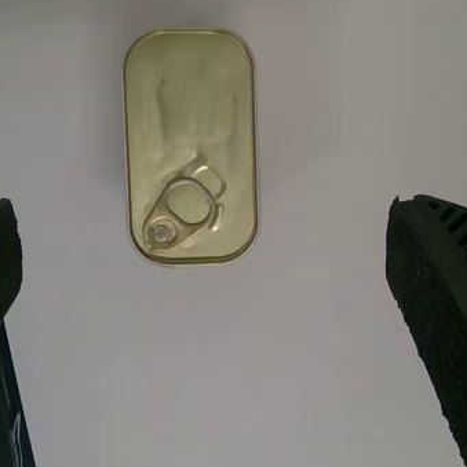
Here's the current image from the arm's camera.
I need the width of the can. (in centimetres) 5.5 centimetres
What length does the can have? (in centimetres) 9.9 centimetres
